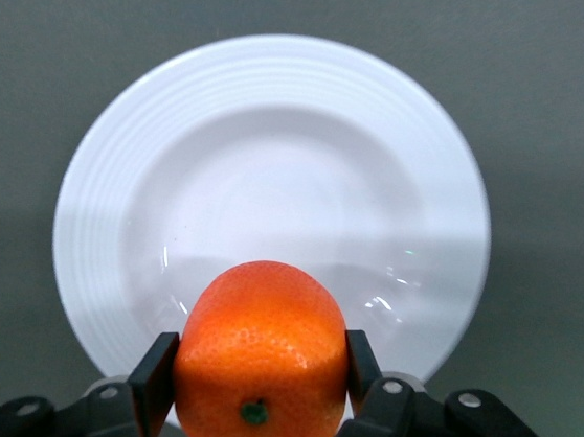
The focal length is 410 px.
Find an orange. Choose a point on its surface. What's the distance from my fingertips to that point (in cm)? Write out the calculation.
Where the fingertips would meet: at (263, 366), depth ≈ 16.4 cm
Orange: at (261, 361), depth ≈ 12.5 cm
Ahead = object depth − fingertip depth = 12.5 − 16.4 = -3.9 cm
Right of the fingertips ≈ 0.2 cm
Down from the fingertips ≈ -1.7 cm
Total distance = √(ahead² + right² + down²) = √((-3.9)² + 0.2² + (-1.7)²) = 4.3 cm
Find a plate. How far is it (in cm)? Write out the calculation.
Position in the image: (289, 148)
Edge pixels: (58, 202), (487, 209)
Size in pixels = √((487 − 58)² + (209 − 202)²) = 429 px
Actual size ≈ 21.8 cm
Depth = focal length × actual size ÷ size in pixels = 410 × 21.8 ÷ 429 = 20.8 cm
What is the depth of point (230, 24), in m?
0.207
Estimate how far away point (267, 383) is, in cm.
12.4
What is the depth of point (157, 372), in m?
0.131
